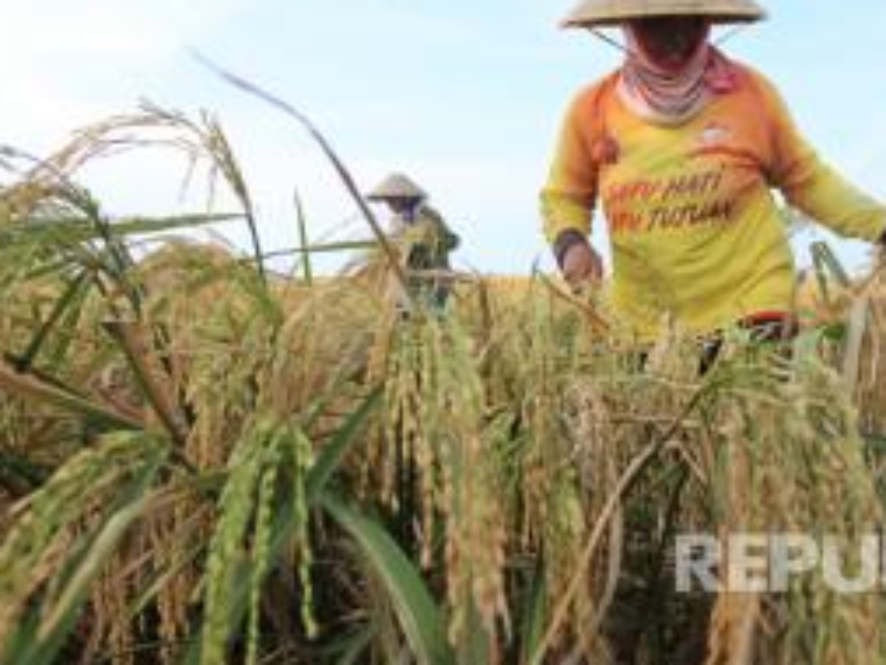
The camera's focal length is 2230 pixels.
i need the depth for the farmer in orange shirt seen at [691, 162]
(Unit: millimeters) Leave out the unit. 4690
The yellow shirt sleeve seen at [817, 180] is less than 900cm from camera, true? yes
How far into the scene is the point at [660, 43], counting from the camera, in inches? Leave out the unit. 188.0
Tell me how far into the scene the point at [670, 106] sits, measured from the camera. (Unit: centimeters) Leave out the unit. 471.3
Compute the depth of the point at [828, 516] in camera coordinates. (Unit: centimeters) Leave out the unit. 247.6
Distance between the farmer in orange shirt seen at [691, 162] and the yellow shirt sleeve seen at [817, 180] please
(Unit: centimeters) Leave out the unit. 28.5
